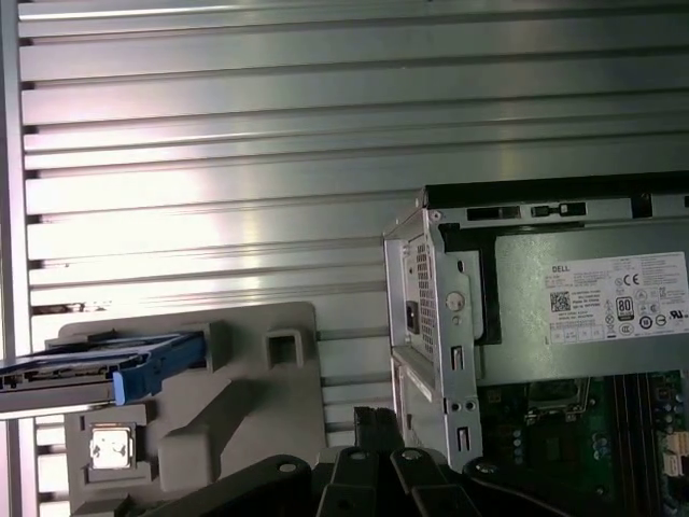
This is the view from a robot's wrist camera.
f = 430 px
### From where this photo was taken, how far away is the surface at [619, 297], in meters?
Approximately 0.220 m.

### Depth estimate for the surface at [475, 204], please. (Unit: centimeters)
The camera is 21.0 cm from the surface at [475, 204].

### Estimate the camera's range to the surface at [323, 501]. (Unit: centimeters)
It's 8.7 cm away.

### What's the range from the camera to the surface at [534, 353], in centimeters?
The surface at [534, 353] sits about 21.7 cm away.

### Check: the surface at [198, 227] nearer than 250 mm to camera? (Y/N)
N

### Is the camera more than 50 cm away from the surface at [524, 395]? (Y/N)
N

